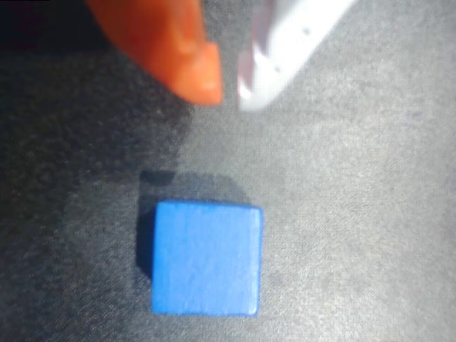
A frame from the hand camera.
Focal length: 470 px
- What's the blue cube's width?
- 0.029 m
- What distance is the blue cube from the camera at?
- 0.125 m
